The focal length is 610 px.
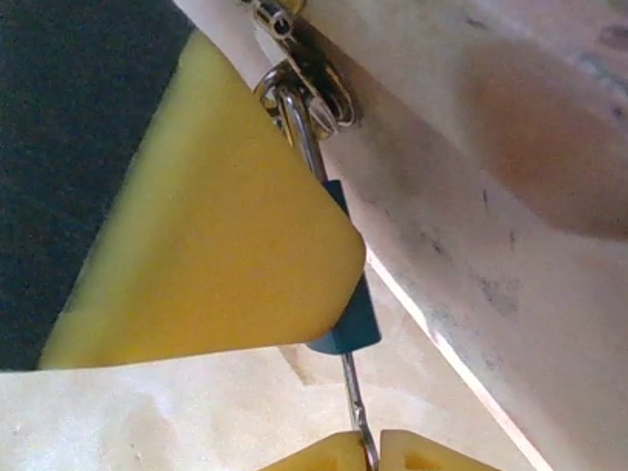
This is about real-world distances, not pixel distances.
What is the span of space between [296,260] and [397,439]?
0.105ft

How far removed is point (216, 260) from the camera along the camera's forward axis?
0.065 meters

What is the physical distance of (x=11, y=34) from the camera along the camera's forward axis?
5.4cm

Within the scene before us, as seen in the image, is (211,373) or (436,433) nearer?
(436,433)

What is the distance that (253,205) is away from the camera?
0.066 m

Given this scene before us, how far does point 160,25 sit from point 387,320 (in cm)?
11.5

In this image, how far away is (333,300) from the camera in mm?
80

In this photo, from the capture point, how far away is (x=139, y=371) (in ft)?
0.576

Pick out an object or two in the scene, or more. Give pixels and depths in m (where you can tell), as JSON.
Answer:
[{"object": "key", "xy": [354, 399]}, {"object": "padlock", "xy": [350, 319], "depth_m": 0.085}]

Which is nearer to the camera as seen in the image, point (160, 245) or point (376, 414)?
point (160, 245)

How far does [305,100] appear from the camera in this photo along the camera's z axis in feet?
0.299

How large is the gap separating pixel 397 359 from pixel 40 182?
0.113 meters

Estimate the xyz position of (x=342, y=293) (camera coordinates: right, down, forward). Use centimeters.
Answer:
(0.4, 0.8, 8.2)

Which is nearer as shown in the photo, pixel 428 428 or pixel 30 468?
pixel 428 428

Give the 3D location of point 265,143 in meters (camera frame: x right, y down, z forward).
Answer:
(-0.005, -0.010, 0.065)

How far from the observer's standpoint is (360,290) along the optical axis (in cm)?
8.5

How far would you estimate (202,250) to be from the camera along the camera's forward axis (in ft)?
0.206

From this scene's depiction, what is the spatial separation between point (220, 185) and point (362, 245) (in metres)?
0.026
